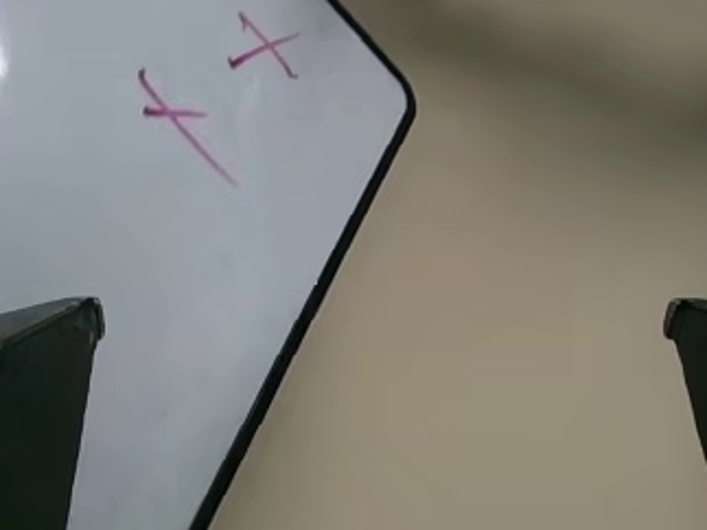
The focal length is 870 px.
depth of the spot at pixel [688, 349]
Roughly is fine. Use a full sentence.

The image puts the spot at pixel [688, 349] at a depth of 104 mm.

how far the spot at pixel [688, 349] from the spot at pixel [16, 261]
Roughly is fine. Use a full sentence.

Measured in 3D, the distance from the spot at pixel [688, 349] to the spot at pixel [16, 261] is 147 mm.

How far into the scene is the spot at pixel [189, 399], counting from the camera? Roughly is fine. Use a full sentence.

From where the picture was taken, the spot at pixel [189, 399] is about 213 mm away.

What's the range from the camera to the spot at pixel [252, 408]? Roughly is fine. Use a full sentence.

From the viewpoint of this photo, the spot at pixel [252, 408] is 224 mm away.

